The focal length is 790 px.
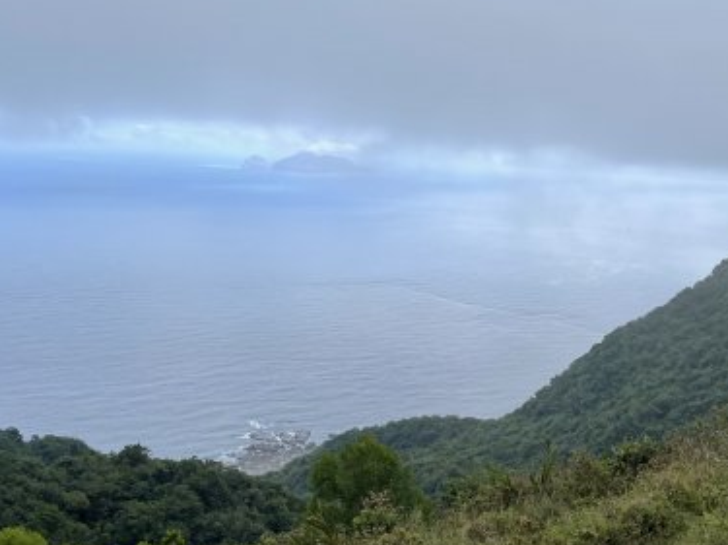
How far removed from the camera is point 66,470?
38.4 m

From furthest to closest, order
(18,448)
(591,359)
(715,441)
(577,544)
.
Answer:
(591,359) → (18,448) → (715,441) → (577,544)

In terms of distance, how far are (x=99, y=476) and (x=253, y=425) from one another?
30636 millimetres

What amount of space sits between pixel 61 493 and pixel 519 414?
106 feet

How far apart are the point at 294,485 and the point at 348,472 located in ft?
94.6

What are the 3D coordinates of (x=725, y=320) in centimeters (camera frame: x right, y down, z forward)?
(2743, 365, 5948)

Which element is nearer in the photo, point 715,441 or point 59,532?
point 715,441

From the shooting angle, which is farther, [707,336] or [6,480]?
[707,336]

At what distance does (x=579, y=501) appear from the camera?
1047 cm

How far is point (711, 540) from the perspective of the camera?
7.57m

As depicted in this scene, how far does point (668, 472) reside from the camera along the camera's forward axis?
10.3m

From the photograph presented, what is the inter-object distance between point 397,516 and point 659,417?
3860 centimetres

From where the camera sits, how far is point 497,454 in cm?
4481

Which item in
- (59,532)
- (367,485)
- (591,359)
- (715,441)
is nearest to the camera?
(715,441)

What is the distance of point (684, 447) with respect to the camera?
11.7 m

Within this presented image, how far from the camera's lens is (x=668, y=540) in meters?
8.38

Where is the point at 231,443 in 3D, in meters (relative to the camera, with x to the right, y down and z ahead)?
(-10.52, 13.59, 63.86)

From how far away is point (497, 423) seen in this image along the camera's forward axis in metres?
54.0

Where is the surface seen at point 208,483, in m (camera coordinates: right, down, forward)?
(-7.19, 9.78, 37.20)

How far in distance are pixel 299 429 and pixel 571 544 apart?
2391 inches

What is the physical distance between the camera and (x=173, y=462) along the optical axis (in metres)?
39.6

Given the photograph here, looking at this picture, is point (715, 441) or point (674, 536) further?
point (715, 441)

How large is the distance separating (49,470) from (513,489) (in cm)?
3226
